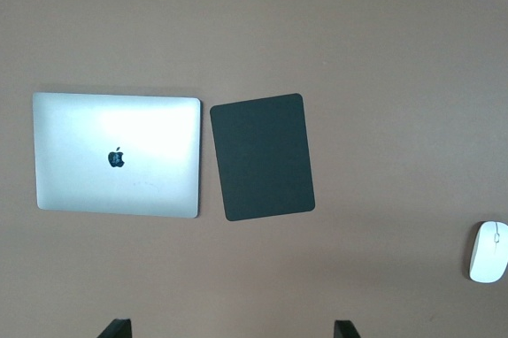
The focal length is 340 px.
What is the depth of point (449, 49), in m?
0.575
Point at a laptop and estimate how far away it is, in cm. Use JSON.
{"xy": [114, 153], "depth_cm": 61.4}
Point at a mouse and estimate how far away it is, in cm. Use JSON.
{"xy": [492, 248], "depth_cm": 59.9}
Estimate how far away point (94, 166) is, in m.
0.619
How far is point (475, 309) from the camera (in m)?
0.639
